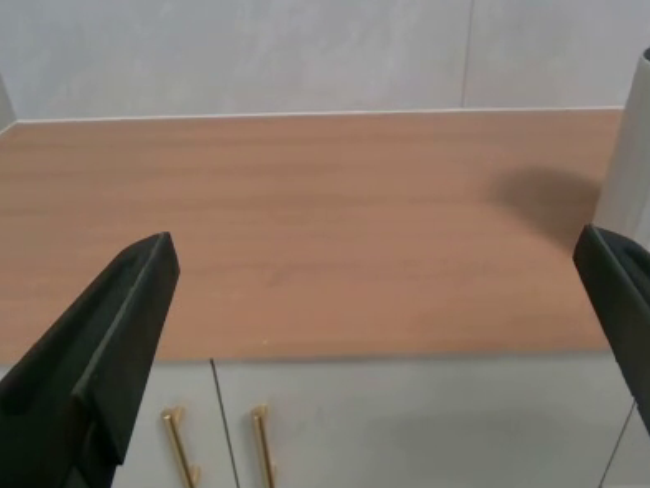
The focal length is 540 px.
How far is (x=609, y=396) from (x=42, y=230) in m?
0.62

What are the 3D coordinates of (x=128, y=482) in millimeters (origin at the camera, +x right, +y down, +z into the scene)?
(-211, 256, 566)

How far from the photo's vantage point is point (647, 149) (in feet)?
1.42

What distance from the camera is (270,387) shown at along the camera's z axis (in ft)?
1.56

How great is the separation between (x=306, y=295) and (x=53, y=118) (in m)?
0.70

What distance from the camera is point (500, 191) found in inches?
26.33

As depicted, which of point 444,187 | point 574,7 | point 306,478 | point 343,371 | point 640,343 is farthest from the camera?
point 574,7

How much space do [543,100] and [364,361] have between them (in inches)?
27.24

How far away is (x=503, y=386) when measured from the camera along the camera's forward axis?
0.48m

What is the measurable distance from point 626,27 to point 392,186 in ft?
1.74

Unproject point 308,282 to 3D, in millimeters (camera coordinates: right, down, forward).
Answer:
(-15, 37, 510)

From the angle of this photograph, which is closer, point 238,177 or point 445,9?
point 238,177

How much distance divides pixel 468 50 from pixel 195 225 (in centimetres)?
56.4

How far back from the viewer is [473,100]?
937 millimetres

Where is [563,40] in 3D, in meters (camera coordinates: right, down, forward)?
(0.395, -0.336, 0.886)

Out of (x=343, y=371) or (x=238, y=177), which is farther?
(x=238, y=177)

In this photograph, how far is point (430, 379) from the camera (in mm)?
472

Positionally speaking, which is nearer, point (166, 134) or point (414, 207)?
point (414, 207)

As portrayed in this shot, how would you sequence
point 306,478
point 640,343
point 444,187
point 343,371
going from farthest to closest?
point 444,187, point 306,478, point 343,371, point 640,343

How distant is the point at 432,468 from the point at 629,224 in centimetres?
31.3

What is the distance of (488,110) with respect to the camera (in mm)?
947

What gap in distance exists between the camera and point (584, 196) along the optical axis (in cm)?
65.4

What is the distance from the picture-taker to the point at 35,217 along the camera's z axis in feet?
2.10
